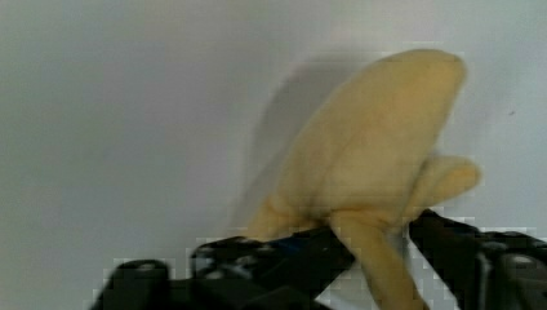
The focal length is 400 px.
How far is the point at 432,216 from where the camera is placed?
15.0cm

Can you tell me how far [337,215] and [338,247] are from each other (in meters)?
0.011

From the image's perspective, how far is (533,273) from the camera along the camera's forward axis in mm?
102

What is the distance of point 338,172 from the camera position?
14.1cm

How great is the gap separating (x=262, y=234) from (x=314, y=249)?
1.31 inches

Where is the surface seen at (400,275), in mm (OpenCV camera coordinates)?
(40, 42, 133)

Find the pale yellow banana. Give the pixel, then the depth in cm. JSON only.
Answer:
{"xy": [374, 155], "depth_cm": 13.9}

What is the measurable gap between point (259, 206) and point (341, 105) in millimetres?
53

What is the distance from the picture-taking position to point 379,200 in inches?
5.59

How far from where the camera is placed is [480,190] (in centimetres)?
15.8

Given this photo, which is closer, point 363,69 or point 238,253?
point 238,253

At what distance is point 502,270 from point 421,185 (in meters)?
0.046

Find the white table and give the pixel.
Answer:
(129, 97)

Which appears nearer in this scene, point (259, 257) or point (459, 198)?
point (259, 257)

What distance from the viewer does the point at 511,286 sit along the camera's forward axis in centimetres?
9.9

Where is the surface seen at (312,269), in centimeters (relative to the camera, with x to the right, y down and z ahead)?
(1.0, 3.6, 12.2)

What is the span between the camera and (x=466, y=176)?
0.154 m

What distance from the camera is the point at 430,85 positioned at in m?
0.138
